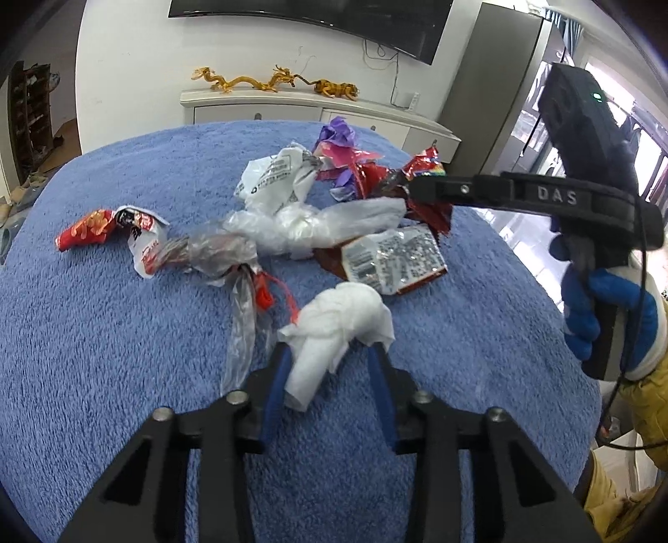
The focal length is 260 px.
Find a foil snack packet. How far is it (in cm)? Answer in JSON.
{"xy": [392, 259], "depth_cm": 15.9}
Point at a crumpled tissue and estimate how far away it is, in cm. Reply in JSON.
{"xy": [338, 329], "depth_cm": 12.0}
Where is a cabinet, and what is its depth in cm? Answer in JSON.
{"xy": [292, 111], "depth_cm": 95.2}
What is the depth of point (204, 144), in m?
0.270
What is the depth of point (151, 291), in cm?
13.3
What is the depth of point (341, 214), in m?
0.165
